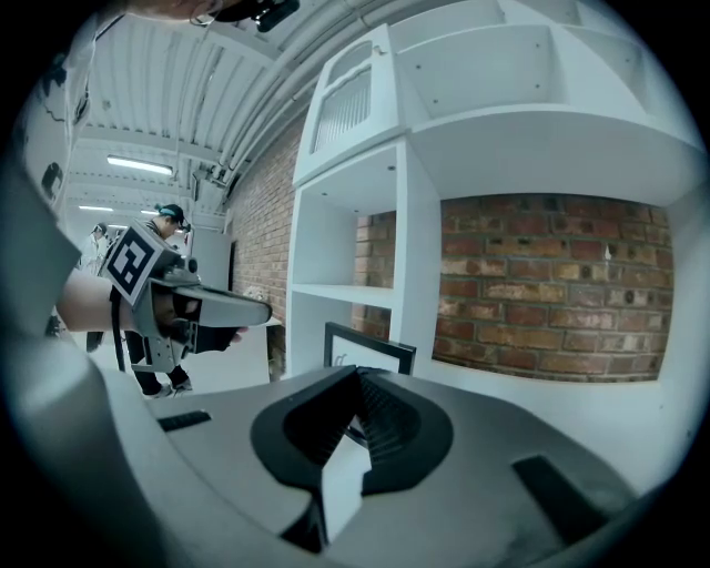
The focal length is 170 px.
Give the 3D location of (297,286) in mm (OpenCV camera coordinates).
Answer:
(-122, 18, 361)

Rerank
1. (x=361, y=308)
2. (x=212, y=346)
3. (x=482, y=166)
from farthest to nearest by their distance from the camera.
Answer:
1. (x=361, y=308)
2. (x=482, y=166)
3. (x=212, y=346)

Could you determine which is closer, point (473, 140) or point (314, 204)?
point (473, 140)

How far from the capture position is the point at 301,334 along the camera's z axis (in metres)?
0.41

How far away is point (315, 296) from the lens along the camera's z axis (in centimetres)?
43.5

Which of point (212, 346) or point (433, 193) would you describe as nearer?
point (212, 346)

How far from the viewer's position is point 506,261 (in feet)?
1.13

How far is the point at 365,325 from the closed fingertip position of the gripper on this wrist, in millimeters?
535

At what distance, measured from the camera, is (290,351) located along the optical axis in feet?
1.27

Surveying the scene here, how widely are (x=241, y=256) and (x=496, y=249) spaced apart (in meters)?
2.12

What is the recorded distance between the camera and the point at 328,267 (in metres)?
0.46

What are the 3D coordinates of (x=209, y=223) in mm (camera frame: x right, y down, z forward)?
(-2306, -881, 2139)

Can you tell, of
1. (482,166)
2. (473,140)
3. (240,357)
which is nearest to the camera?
(473,140)

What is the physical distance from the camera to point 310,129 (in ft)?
1.19

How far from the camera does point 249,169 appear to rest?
6.203ft

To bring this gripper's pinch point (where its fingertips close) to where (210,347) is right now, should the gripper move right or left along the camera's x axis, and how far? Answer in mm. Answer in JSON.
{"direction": "left", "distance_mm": 159}

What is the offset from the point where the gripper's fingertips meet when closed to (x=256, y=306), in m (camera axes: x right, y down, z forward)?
(-0.085, -0.026, 0.041)

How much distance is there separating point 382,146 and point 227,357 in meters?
1.09

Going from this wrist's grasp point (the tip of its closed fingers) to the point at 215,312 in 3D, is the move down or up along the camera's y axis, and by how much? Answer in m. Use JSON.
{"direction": "up", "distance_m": 0.023}

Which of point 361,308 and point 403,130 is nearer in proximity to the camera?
point 403,130

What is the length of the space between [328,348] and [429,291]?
21.5 cm

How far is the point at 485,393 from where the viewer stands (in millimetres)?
279

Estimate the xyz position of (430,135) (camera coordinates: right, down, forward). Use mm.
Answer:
(122, -223, 202)

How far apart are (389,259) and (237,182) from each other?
2.97 m

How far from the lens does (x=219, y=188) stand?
2239mm

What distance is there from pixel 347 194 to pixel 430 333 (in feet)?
1.25

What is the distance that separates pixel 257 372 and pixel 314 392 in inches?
43.79
